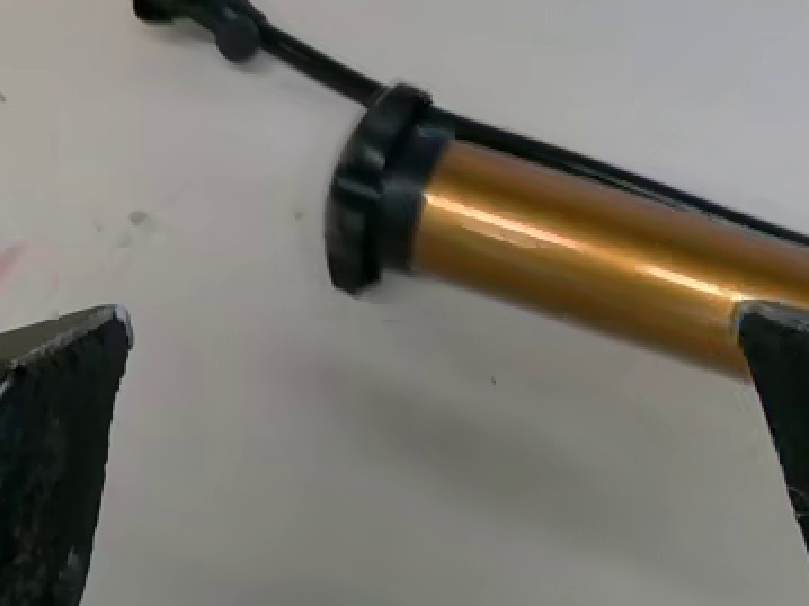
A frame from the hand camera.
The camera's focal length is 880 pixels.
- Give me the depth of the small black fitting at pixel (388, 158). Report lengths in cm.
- 18.5 cm.
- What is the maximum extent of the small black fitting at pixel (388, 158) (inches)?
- 1.9 in.
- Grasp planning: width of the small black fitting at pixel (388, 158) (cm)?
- 1.9 cm.
